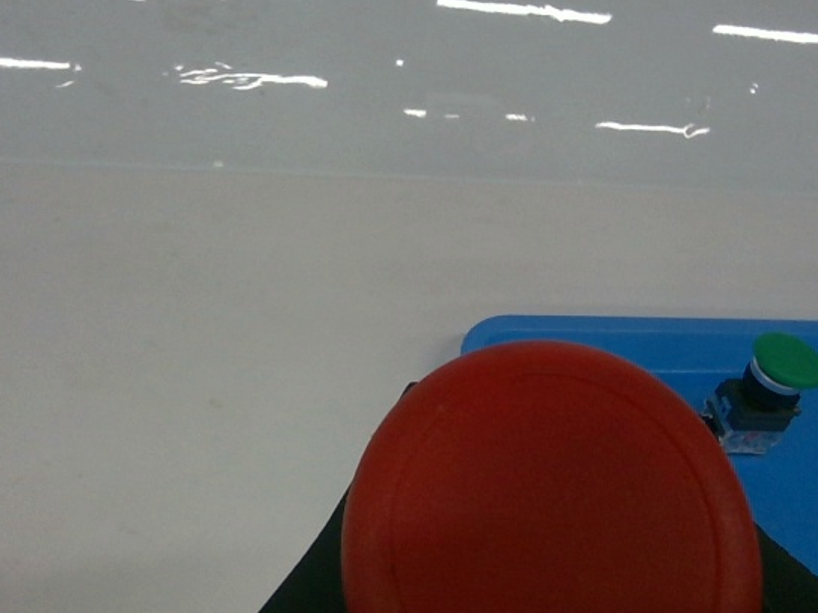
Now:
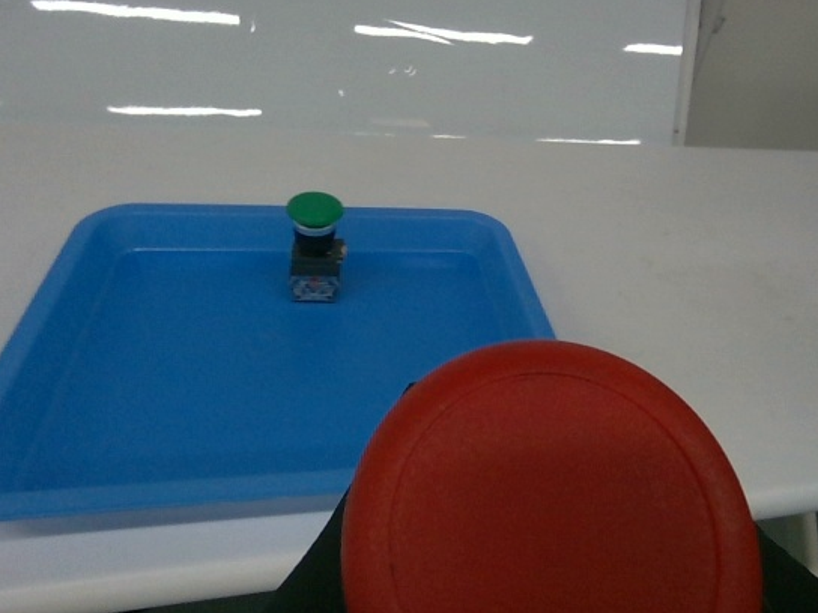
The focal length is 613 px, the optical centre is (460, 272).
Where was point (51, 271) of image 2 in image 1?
hidden
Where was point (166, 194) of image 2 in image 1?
[487, 280]
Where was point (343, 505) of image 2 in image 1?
on the gripper
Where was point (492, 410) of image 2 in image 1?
moved
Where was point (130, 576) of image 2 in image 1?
out of view
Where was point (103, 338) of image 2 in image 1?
hidden
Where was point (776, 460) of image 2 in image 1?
out of view
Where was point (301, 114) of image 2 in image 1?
[579, 164]
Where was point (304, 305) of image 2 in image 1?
[729, 459]
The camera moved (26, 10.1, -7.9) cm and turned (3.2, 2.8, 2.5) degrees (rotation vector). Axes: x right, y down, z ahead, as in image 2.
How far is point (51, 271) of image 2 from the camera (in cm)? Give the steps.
Same point in image 1: hidden, so can't triangulate
Depth by eye ≈ 39.4 cm
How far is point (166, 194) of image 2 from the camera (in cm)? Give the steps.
Same point in image 1: (487, 280)
Lens distortion: small
Corrected for the turn = (487, 280) rotated by (-3.2, -2.8, -2.5) degrees = (458, 314)
Shift in x = 458 − 166 = 292 px
Pixels from centre = 458 − 460 = -2 px
Depth = (focal length × move right − pixels from centre × move ahead) ÷ shift = (613 × 26 − (-2) × (-7.9)) ÷ 292 = (15938 − 15.8) ÷ 292 = 15922.2 ÷ 292 = 54.5 cm
